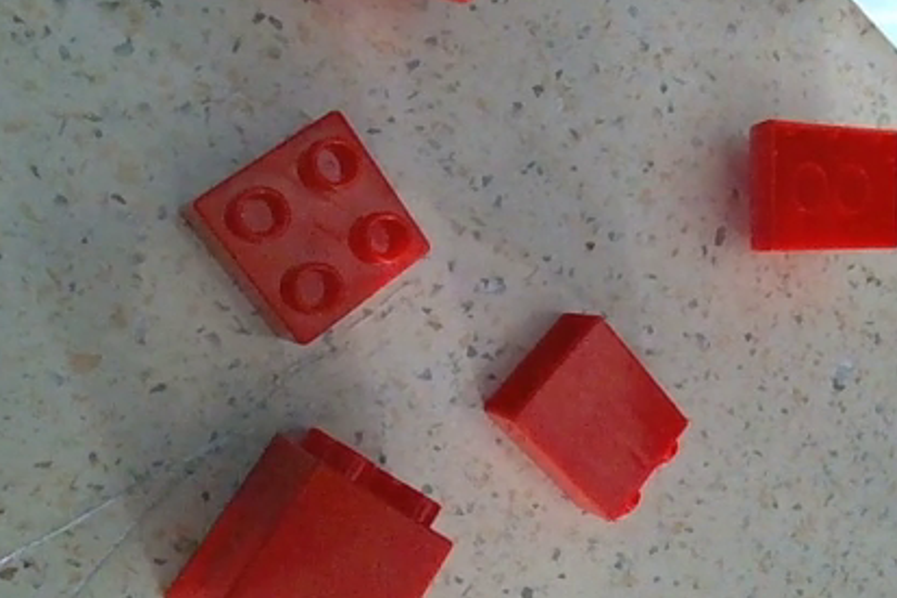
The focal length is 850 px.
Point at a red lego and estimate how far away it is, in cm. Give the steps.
Position in the image: (307, 229)
Endpoints: (238, 282), (381, 175)
Apparent size = √((381 - 238)² + (282 - 175)²) = 179 px
Physical size ≈ 3.2 cm
Distance = focal length × physical size / apparent size = 850 × 3.2 / 179 = 15.2 cm
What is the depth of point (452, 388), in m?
0.190
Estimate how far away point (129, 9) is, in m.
0.151
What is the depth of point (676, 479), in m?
0.226
